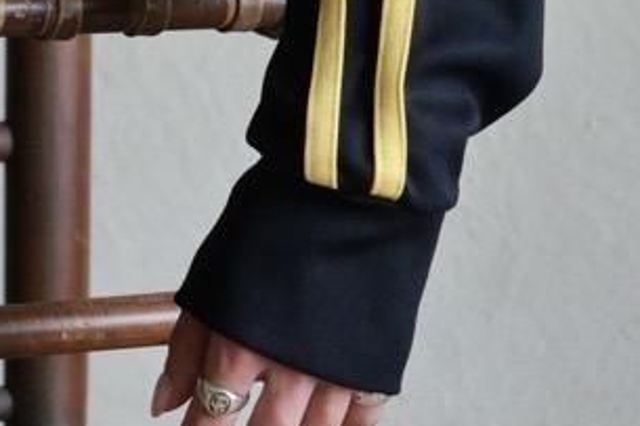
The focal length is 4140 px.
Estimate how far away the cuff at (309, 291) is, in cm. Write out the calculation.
Endpoints: (199, 244), (419, 313)
True size ≈ 8.9 cm
Size in pixels = sqrt((419 - 199)^2 + (313 - 244)^2) = 231 px
Distance = focal length * true size / size in pixels = 4140 * 8.9 / 231 = 159.5 cm
